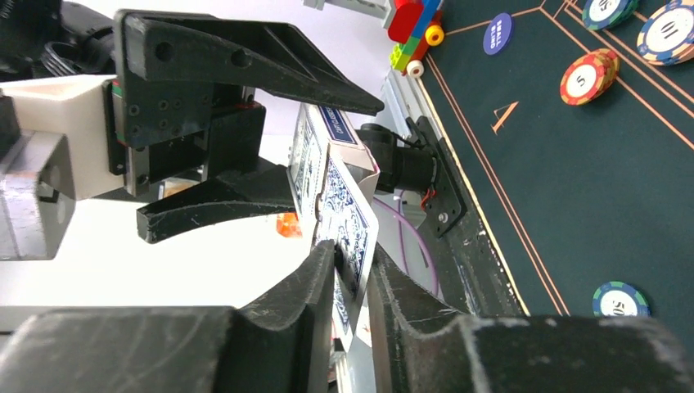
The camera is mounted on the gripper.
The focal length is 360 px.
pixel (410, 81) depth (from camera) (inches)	25.2
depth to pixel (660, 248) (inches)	9.8
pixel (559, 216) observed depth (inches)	12.9
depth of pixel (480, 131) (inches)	17.6
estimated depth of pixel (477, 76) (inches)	18.3
